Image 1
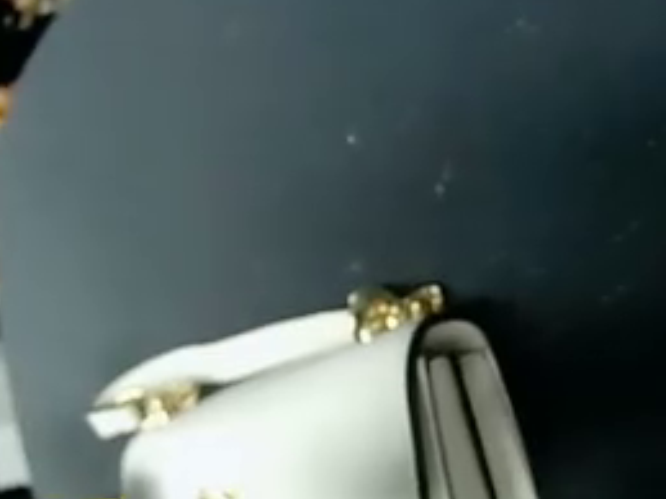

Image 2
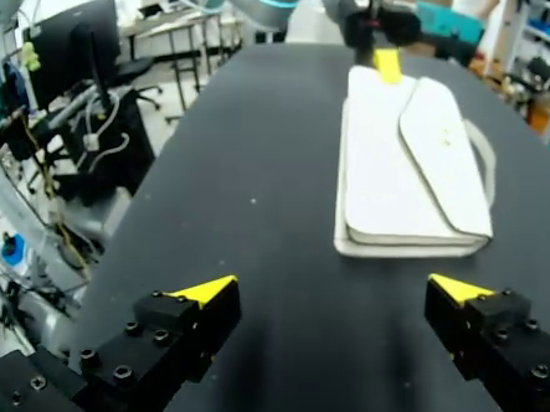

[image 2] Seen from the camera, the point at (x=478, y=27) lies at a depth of eighty-five centimetres.
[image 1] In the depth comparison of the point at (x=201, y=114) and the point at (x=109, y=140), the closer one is the point at (x=201, y=114).
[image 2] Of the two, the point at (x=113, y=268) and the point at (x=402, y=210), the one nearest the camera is the point at (x=402, y=210).
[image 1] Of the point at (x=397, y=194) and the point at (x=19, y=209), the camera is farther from the point at (x=19, y=209).
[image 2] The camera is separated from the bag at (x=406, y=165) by nineteen centimetres.
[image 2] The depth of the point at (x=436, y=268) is twenty centimetres.
